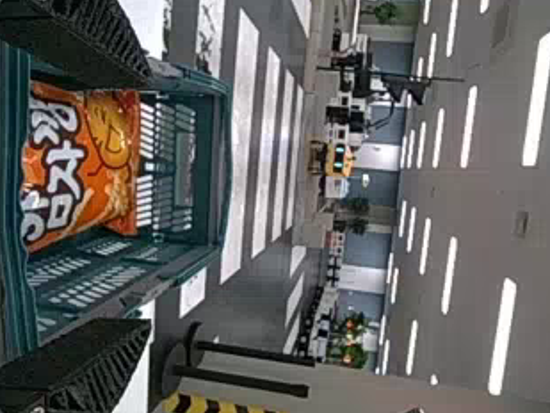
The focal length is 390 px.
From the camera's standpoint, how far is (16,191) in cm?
18.8

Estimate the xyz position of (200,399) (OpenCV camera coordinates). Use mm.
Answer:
(-467, 1219, 2462)

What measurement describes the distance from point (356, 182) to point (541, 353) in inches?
408.04

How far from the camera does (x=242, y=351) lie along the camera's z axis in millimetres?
2747

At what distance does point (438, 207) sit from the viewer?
739.3 centimetres

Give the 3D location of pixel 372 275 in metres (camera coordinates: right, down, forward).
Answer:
(3.375, 2.359, 13.119)

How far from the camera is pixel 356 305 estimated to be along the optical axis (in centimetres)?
1318.3

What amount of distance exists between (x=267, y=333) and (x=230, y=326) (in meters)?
1.993

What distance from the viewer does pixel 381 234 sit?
12987mm

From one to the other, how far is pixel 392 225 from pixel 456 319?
24.724ft

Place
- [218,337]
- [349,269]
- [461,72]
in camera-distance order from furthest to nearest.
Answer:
[349,269], [461,72], [218,337]

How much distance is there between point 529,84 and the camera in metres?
3.831

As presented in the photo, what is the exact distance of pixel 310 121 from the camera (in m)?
6.988

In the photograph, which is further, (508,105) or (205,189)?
(508,105)

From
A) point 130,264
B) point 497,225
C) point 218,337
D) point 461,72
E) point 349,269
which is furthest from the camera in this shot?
point 349,269

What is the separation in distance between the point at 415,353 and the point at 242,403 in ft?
21.327

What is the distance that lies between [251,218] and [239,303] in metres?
0.871

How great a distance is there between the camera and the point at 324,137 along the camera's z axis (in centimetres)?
885.6

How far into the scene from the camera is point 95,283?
344mm

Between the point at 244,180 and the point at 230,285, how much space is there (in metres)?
0.973

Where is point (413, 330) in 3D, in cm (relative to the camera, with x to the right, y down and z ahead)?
(302.8, 270.0, 824.4)

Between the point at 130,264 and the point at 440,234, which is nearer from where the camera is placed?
the point at 130,264

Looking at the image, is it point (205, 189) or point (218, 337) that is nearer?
point (205, 189)
